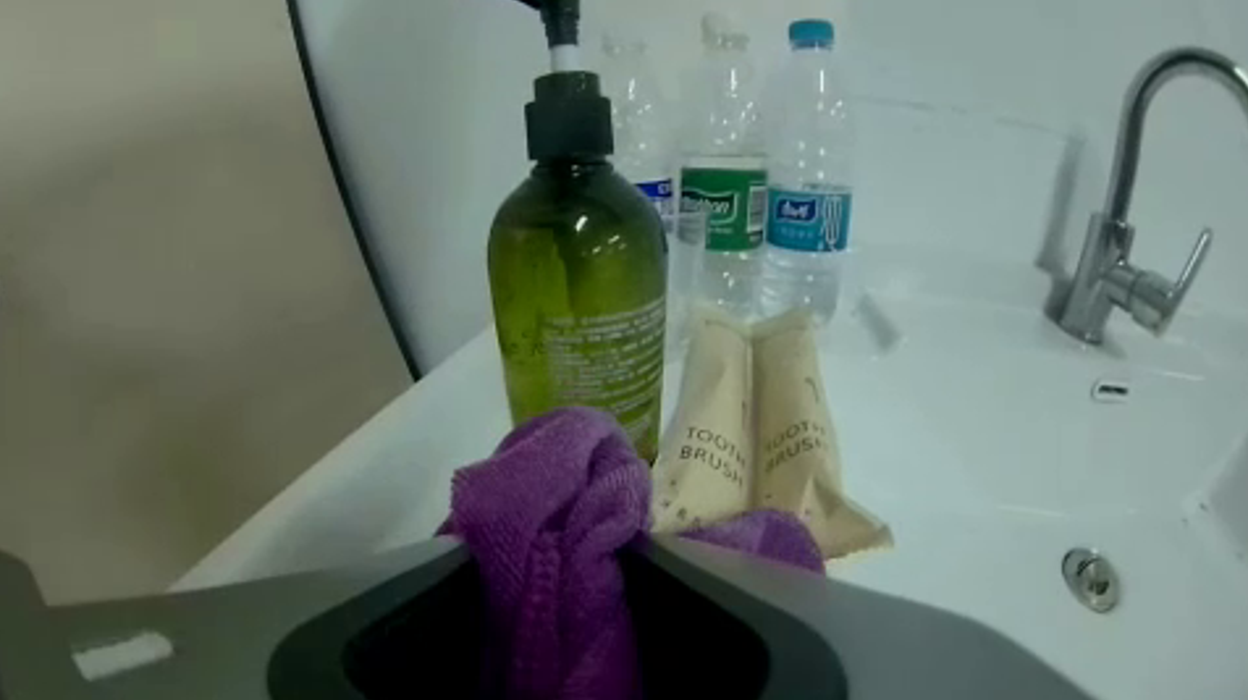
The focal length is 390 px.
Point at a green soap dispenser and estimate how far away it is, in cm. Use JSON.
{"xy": [578, 294], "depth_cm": 11.0}
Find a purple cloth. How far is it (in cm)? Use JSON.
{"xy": [554, 601], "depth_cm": 7.6}
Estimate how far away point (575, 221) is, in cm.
10.7
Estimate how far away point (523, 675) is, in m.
0.071
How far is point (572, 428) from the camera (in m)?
0.103
